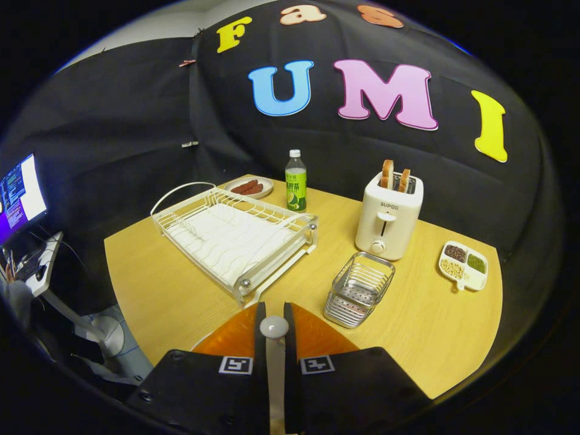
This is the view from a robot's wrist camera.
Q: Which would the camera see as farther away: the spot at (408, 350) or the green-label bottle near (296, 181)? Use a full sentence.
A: Looking at the spot at (408, 350) and the green-label bottle near (296, 181), the one further back is the green-label bottle near (296, 181).
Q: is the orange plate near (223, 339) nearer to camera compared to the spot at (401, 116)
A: yes
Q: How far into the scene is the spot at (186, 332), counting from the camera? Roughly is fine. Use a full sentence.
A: Seen from the camera, the spot at (186, 332) lies at a depth of 250 mm.
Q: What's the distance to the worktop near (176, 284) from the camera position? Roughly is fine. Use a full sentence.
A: Along the camera's viewing axis, the worktop near (176, 284) is 352 mm out.
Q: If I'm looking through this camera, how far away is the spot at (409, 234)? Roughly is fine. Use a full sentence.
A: From the viewpoint of this photo, the spot at (409, 234) is 353 mm away.
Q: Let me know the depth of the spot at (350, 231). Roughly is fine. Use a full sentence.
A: In this image, the depth of the spot at (350, 231) is roughly 508 mm.
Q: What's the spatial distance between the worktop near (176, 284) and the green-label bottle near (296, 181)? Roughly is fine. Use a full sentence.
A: The distance of the worktop near (176, 284) from the green-label bottle near (296, 181) is about 419 mm.
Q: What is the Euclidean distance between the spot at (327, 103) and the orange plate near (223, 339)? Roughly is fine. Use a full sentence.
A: distance from the spot at (327, 103) to the orange plate near (223, 339) is roughly 788 mm
